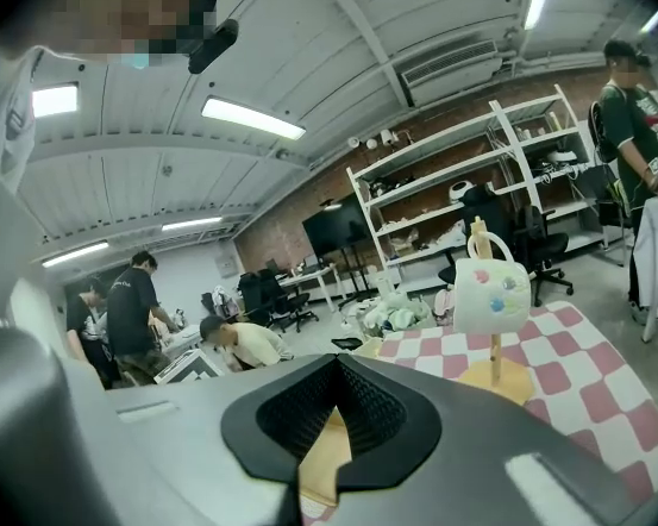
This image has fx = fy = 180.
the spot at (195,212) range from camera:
127.7 in
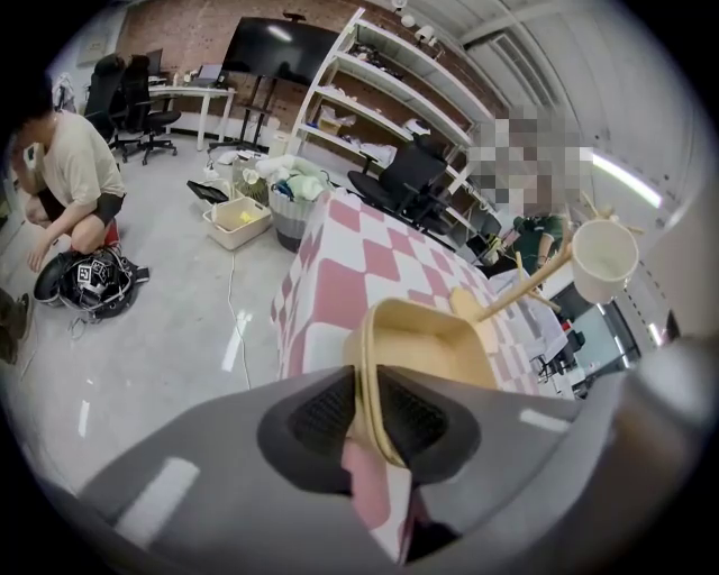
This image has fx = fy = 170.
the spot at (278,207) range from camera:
30.1 in
